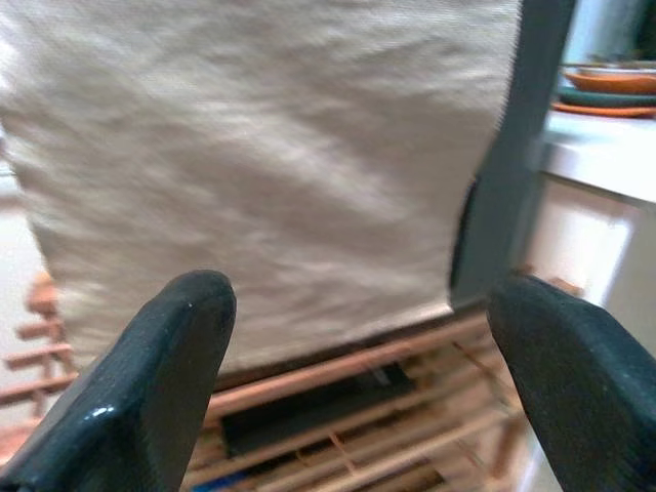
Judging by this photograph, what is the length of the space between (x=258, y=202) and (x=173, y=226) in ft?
0.178

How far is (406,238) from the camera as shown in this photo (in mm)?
337

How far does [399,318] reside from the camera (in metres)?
0.382

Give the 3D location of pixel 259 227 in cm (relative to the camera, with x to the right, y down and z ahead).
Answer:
(-4.7, -1.2, 27.7)

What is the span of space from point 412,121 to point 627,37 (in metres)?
0.997

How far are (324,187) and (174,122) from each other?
0.101 m

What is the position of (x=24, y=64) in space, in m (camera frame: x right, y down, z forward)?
(-0.149, -0.088, 0.202)

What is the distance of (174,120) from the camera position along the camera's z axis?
23.1cm

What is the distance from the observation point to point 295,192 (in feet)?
0.903

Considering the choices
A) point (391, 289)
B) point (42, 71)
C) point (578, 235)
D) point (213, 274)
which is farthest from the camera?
point (578, 235)

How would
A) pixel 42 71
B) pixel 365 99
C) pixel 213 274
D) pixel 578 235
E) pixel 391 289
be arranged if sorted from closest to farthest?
pixel 213 274 < pixel 42 71 < pixel 365 99 < pixel 391 289 < pixel 578 235

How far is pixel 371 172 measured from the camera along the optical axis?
29.0 cm

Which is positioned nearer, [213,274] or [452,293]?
[213,274]

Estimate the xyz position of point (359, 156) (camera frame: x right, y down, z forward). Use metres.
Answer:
(0.019, -0.060, 0.280)

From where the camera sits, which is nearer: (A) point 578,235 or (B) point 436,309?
(B) point 436,309

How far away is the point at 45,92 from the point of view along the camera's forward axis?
208mm

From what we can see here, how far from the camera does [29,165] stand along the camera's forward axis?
221mm

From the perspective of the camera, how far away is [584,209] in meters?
0.490

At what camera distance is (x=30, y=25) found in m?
0.197

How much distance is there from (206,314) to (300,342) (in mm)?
266

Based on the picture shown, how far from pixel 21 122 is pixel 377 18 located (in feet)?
0.660

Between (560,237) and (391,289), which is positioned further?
(560,237)

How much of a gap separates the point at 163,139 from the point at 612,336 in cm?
23.0
